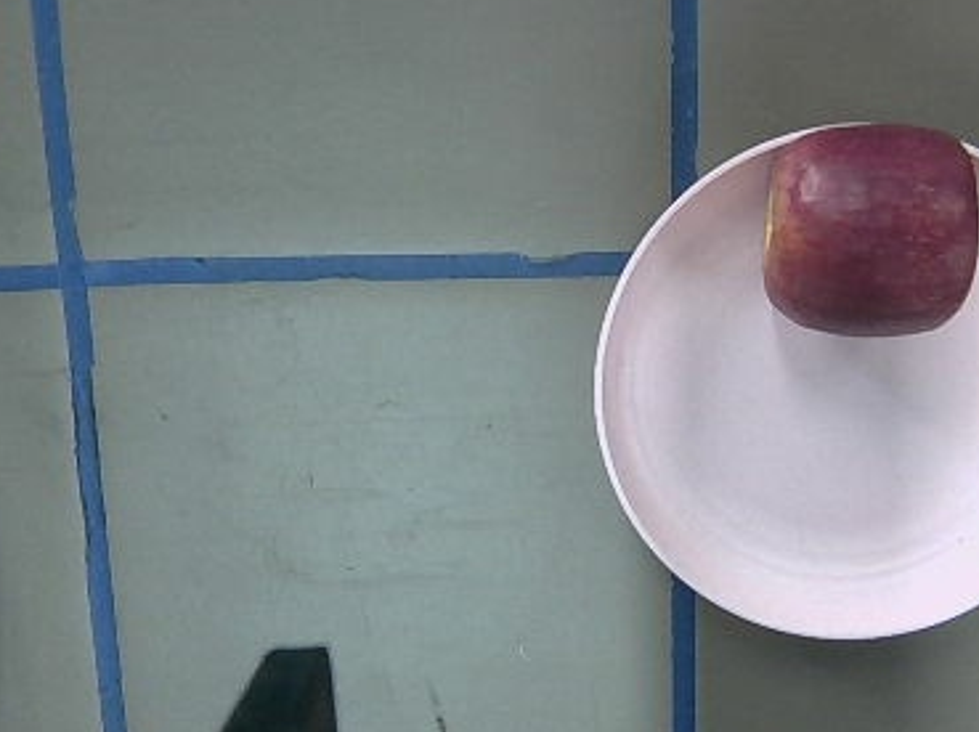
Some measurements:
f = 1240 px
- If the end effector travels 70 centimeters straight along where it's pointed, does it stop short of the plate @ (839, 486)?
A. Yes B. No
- B
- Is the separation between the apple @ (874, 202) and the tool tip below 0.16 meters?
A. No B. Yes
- A
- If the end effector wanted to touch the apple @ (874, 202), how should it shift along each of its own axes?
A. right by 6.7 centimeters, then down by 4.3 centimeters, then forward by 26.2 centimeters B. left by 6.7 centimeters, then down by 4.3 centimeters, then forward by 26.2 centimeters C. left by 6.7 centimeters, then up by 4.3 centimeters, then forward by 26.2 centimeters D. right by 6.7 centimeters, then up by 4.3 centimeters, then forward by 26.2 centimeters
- D
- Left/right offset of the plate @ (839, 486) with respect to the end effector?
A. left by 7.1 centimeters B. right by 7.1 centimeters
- B
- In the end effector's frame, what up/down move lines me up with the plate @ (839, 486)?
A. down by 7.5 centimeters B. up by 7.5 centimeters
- A
